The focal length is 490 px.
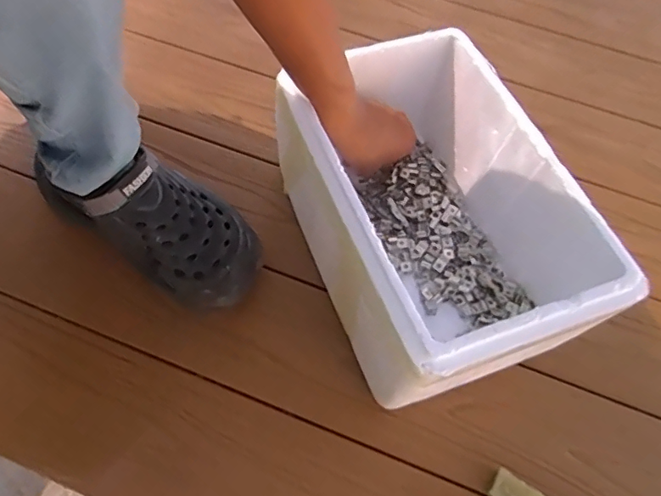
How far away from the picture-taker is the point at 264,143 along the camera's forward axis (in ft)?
2.13

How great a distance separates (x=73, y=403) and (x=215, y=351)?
0.15 m

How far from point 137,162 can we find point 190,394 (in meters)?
0.24

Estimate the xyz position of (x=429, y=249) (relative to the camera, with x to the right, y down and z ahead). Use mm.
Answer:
(113, 2, 579)

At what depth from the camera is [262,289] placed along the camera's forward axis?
560 mm

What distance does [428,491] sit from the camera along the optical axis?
48.3 cm

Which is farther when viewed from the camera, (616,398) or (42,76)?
(616,398)

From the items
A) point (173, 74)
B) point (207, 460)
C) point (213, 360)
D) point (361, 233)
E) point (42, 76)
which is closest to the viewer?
point (42, 76)

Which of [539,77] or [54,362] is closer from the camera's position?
[54,362]

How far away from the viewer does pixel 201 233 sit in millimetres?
514

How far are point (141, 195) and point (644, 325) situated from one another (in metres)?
0.58

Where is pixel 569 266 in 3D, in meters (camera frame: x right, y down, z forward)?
(0.225, 0.017, 0.485)

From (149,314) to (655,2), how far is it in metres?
0.96

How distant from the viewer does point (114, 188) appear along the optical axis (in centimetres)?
47.1

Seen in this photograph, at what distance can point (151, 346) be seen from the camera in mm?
518

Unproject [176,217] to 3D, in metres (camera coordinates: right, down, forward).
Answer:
(-0.164, -0.032, 0.512)

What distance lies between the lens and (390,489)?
47.9cm

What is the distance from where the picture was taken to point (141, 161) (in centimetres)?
49.7

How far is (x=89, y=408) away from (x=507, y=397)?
17.00 inches

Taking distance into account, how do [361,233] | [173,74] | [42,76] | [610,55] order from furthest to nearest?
[610,55], [173,74], [361,233], [42,76]

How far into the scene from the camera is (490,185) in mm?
562

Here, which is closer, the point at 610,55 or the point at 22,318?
the point at 22,318

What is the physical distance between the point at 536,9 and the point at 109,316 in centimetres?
81.7
